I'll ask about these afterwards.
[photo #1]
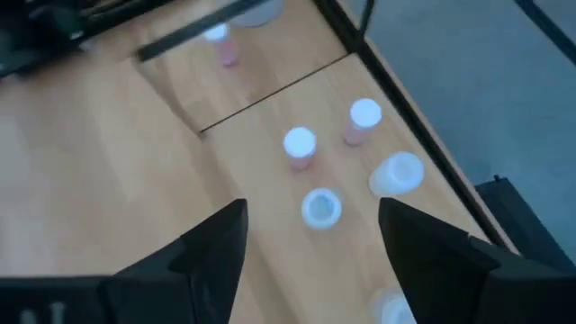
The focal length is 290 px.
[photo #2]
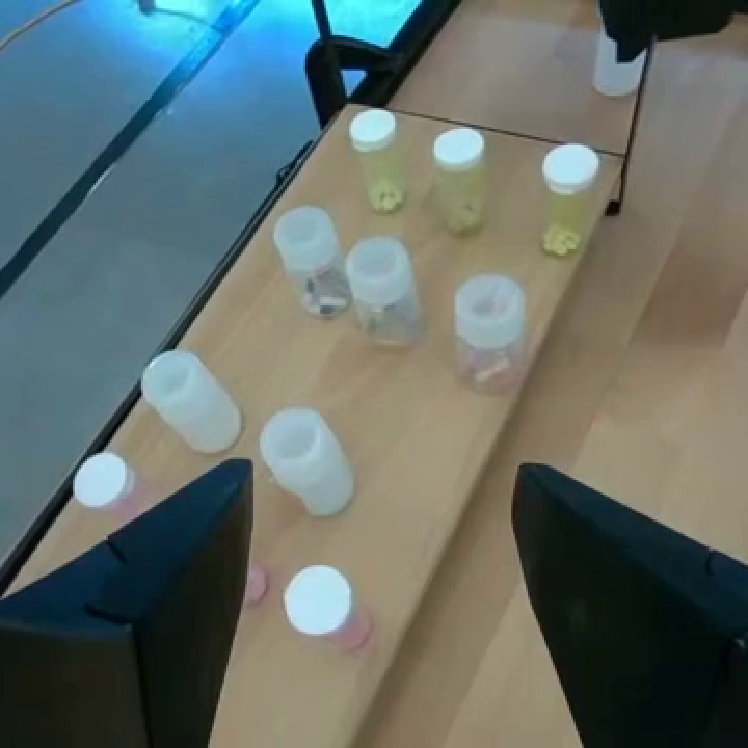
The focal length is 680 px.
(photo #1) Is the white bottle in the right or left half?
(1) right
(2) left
1
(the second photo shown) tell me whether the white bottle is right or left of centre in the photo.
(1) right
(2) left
2
